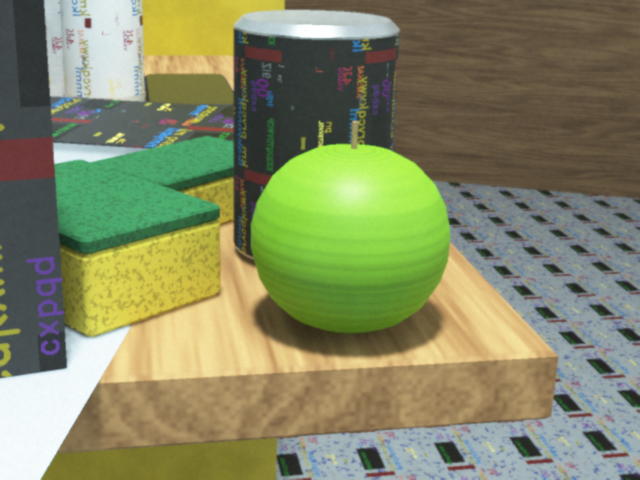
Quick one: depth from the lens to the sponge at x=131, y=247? 359 mm.
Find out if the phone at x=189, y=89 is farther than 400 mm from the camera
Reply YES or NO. YES.
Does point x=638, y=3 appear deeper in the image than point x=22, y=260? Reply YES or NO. YES.
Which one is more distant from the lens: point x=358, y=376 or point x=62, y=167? Point x=62, y=167.
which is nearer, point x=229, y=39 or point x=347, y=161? Point x=347, y=161.
